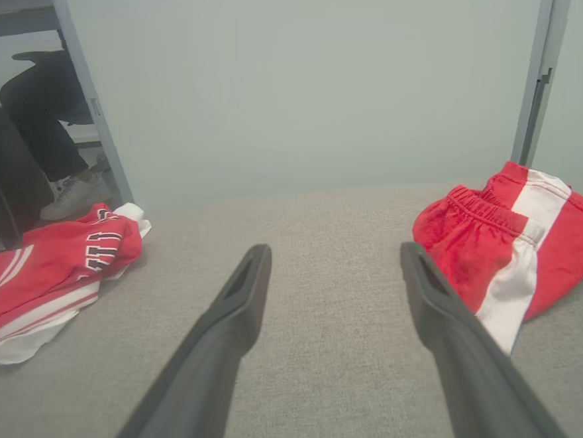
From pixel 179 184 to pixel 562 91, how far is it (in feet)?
2.997

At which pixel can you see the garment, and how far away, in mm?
(514,241), 205 mm

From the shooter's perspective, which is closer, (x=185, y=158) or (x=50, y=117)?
(x=185, y=158)

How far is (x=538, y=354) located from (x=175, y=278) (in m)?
0.303

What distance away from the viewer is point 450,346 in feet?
0.210

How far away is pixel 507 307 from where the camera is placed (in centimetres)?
20.0

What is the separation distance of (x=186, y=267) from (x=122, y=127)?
534 millimetres

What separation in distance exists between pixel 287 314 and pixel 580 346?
0.690ft

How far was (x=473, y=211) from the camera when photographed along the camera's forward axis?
0.236 m

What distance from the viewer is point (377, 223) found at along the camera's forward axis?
0.364m

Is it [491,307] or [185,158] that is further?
[185,158]

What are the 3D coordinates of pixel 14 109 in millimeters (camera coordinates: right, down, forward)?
(-1029, -406, 1335)

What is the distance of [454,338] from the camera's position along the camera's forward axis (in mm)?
64

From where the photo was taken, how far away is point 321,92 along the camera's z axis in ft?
2.288

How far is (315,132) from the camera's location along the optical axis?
73.5 cm

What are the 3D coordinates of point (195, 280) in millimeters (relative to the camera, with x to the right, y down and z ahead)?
(-87, 57, 314)

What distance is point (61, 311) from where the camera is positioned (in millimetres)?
292

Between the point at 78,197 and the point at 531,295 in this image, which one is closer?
the point at 531,295
